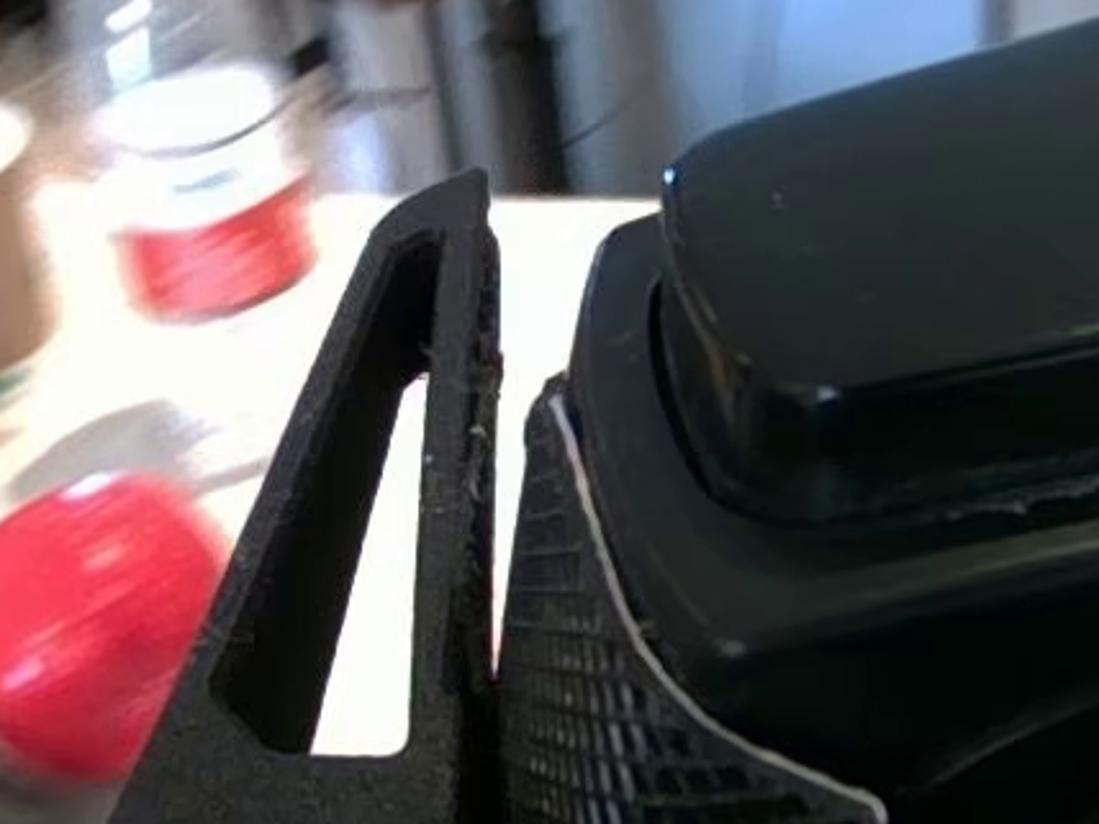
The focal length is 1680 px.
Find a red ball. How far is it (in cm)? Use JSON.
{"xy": [80, 594], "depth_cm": 42.3}
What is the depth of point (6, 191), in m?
0.592
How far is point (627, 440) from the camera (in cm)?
7.6
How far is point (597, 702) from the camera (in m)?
0.072
